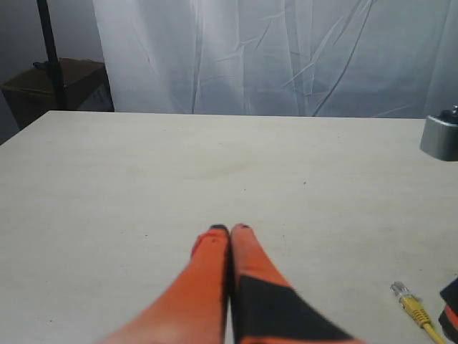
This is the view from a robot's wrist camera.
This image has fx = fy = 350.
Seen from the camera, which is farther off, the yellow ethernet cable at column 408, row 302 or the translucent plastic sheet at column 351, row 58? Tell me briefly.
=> the translucent plastic sheet
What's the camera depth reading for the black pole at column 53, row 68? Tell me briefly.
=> Maybe 30.7 in.
